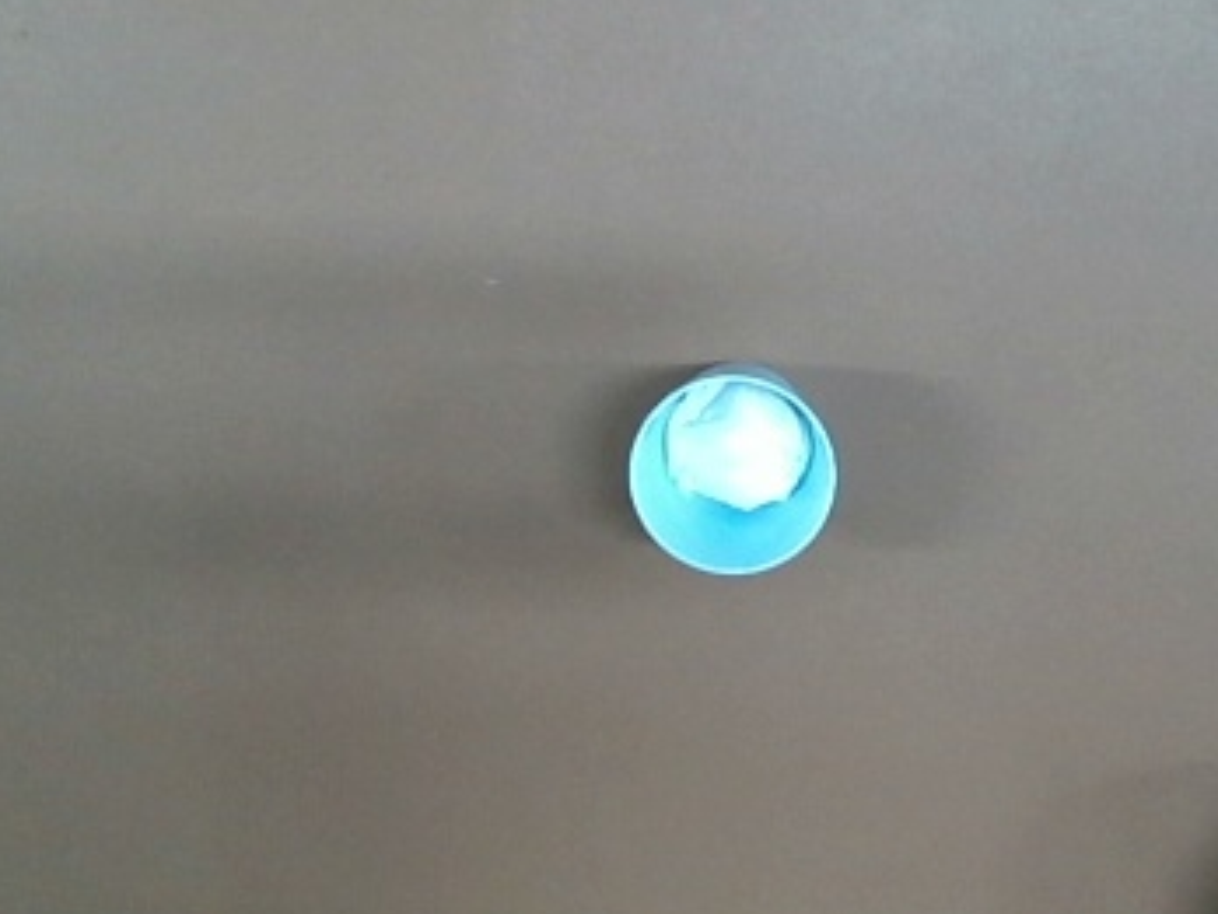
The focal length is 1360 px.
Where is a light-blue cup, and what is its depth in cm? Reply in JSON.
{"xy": [719, 537], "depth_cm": 55.9}
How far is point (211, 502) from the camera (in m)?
0.594
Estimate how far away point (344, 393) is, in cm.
57.9
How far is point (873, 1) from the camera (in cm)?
52.9
